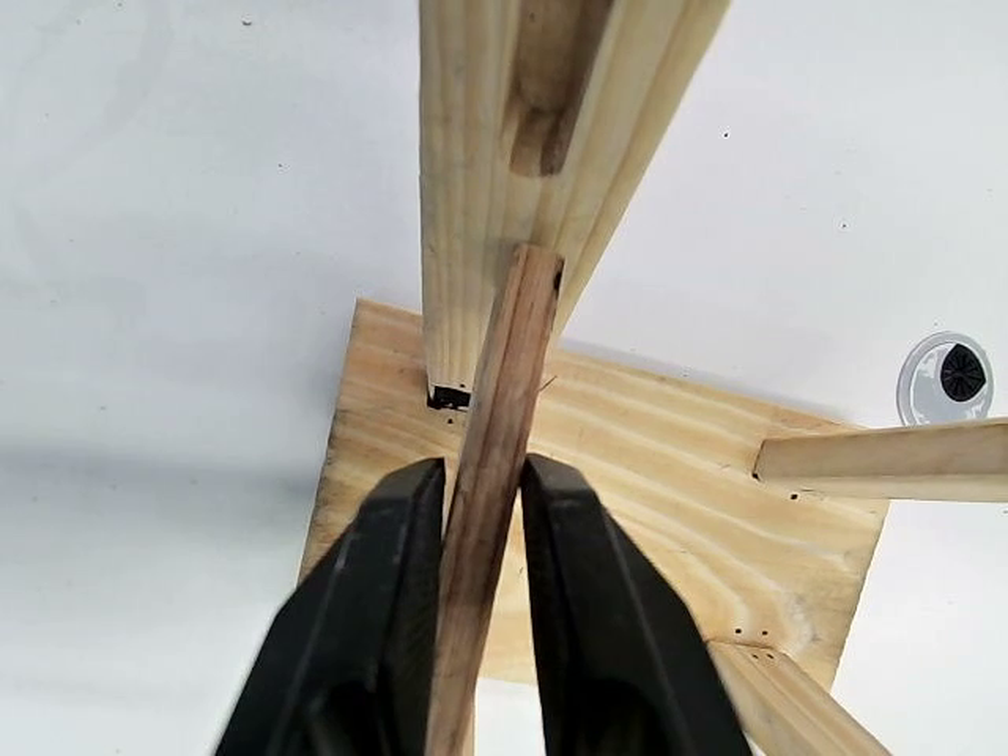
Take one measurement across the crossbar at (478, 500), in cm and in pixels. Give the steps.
Actual span ≈ 1.1 cm
Edge pixels: (453, 495), (512, 507)
Apparent span = √((512 − 453)² + (507 − 495)²) = 60 px
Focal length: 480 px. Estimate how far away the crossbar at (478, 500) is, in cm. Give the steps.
Distance from the camera = focal length × actual span / apparent span = 480 × 1.1 / 60 = 8.8 cm
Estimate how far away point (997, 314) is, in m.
0.24
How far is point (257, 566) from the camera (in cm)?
20.1
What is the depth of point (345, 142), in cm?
19.6
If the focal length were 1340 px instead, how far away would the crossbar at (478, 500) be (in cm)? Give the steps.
Distance from the camera = focal length × actual span / apparent span = 1340 × 1.1 / 60 = 24.6 cm
